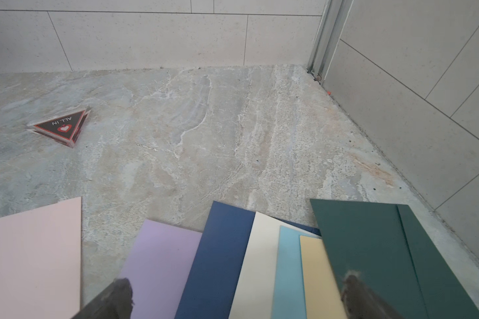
Is the pink envelope near column 4, row 264 at a distance of less than 40 centimeters from the tips of the gripper fingers? Yes or no? Answer: Yes.
